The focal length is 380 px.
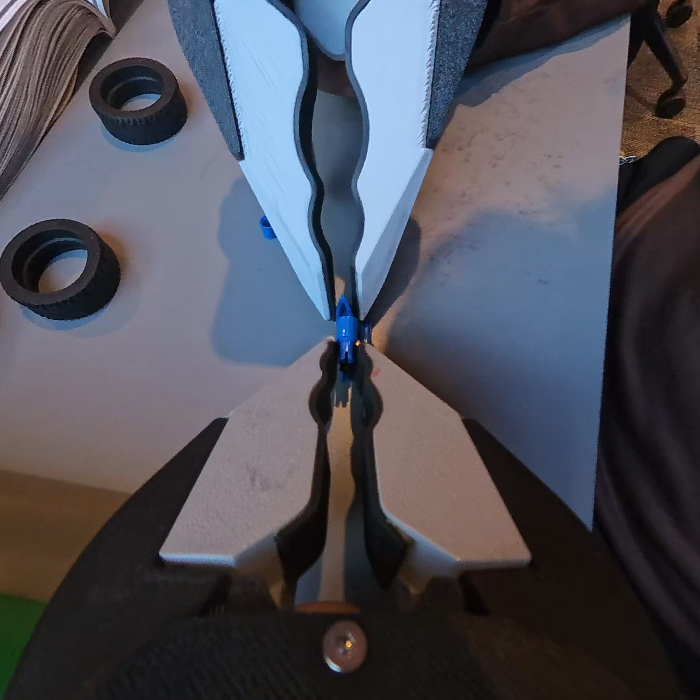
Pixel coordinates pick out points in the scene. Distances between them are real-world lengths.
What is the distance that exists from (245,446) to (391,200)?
9.5cm

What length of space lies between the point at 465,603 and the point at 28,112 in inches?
10.61

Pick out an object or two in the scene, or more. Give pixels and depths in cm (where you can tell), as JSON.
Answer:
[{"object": "small blue lego pin", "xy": [345, 356], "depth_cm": 13.6}, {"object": "loose blue pin", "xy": [265, 228]}, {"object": "grey table", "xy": [104, 386], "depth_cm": 15.5}]

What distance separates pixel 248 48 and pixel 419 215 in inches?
3.81

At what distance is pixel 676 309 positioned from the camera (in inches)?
6.73

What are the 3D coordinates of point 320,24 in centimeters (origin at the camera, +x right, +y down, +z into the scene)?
(-1.0, -10.9, 13.8)

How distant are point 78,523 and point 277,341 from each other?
0.102 meters

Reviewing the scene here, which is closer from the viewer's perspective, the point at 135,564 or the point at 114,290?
the point at 135,564

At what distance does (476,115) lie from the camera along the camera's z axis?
8.45 inches

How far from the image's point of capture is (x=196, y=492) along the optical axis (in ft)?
0.239

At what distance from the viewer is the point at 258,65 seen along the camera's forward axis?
124 millimetres

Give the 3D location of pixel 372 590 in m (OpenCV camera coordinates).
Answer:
(0.008, 0.088, 0.129)

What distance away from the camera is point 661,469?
0.541 ft

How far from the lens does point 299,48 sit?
12.1 cm

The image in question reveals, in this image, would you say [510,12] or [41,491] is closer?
[41,491]

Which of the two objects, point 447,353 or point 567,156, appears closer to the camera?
point 447,353

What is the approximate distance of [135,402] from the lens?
153 mm

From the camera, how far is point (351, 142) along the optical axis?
0.206 metres
